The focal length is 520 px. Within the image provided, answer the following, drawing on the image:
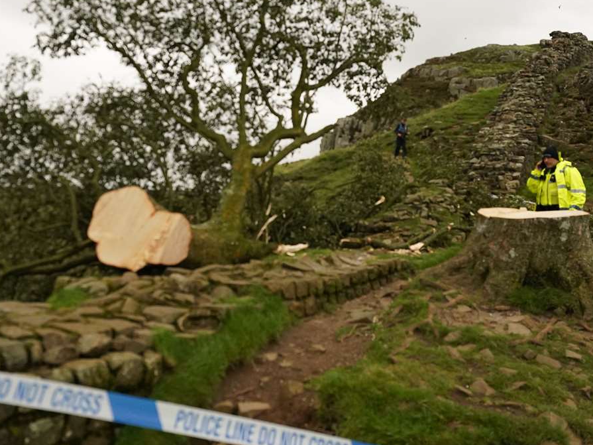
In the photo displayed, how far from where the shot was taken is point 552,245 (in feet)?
27.0

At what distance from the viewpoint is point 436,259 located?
474 inches

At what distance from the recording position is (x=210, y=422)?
4232mm

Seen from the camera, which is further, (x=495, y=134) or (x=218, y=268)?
(x=495, y=134)

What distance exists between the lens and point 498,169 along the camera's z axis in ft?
72.3

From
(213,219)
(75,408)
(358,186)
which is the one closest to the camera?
(75,408)

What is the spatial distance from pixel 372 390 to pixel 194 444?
5.82ft

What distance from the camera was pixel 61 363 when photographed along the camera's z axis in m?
4.43

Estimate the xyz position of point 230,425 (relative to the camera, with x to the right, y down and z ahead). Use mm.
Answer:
(-528, 1602, 4281)

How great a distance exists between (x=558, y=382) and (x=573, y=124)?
26.3m

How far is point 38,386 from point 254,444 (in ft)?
5.34

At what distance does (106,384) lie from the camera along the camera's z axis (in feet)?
15.2

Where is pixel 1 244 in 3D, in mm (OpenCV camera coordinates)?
(-5628, 395, 10069)

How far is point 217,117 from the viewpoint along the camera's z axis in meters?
14.7

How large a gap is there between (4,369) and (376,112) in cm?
1386

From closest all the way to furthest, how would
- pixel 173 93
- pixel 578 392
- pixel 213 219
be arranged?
1. pixel 578 392
2. pixel 213 219
3. pixel 173 93

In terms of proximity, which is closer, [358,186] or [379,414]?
[379,414]

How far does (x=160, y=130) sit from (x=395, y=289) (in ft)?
24.1

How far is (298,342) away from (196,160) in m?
8.26

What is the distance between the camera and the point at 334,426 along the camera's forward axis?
16.5 ft

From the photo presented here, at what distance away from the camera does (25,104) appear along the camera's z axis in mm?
10865

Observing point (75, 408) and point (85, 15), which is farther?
point (85, 15)

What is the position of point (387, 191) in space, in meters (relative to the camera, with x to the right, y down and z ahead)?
(3.02, -1.07, 17.36)
